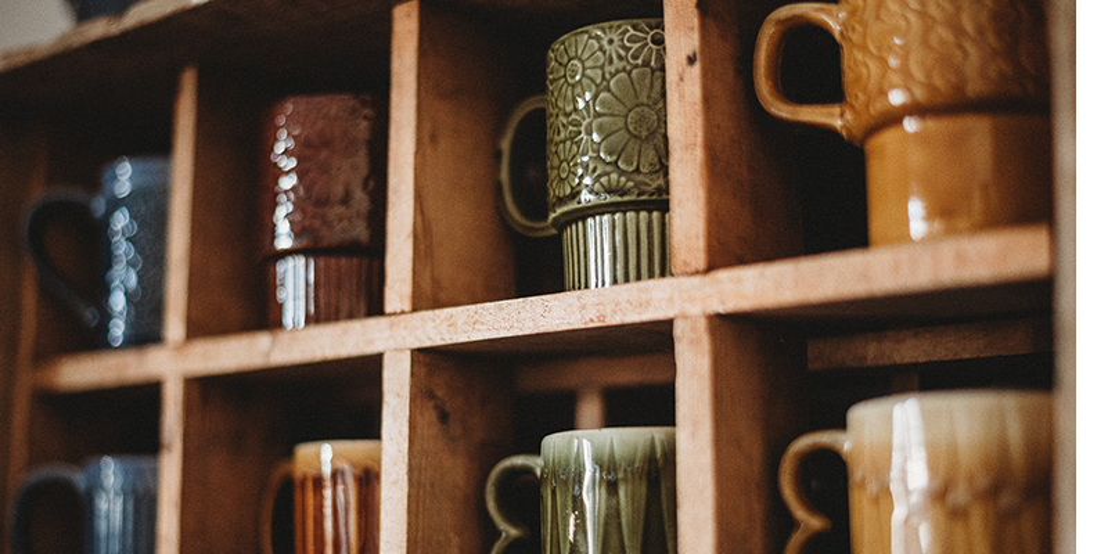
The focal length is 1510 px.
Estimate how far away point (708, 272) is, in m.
0.693
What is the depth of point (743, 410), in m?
0.702
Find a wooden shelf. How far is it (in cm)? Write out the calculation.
Location: (632, 309)
Opposite edges: (36, 378), (1047, 267)
Size in the image = √((1047 - 36)² + (378 - 267)²) = 1017 px
Actual size ≈ 47.2 cm
Depth = focal length × actual size / size in the image = 1510 × 47.2 / 1017 = 70.1 cm
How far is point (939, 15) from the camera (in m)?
0.659
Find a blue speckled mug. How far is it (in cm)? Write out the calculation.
Location: (115, 247)
Opposite edges: (112, 162), (114, 346)
Size in the image = √((114 - 112)² + (346 - 162)²) = 184 px
Actual size ≈ 11.3 cm
Depth = focal length × actual size / size in the image = 1510 × 11.3 / 184 = 92.7 cm
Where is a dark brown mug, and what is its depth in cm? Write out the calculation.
Location: (323, 207)
Opposite edges: (320, 320), (328, 93)
Size in the image = √((328 - 320)² + (320 - 93)²) = 227 px
Actual size ≈ 12.7 cm
Depth = focal length × actual size / size in the image = 1510 × 12.7 / 227 = 84.5 cm
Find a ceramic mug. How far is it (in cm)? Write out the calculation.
Location: (600, 153)
Opposite edges: (597, 286), (605, 22)
Size in the image = √((605 - 597)² + (286 - 22)²) = 264 px
Actual size ≈ 13.1 cm
Depth = focal length × actual size / size in the image = 1510 × 13.1 / 264 = 74.9 cm
